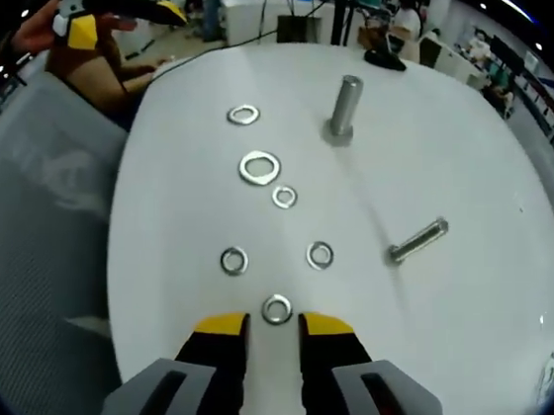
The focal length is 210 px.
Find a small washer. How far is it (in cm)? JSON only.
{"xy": [274, 299], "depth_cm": 12.7}
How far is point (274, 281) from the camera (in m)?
0.133
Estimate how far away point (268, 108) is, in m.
0.210
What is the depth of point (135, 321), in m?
0.120
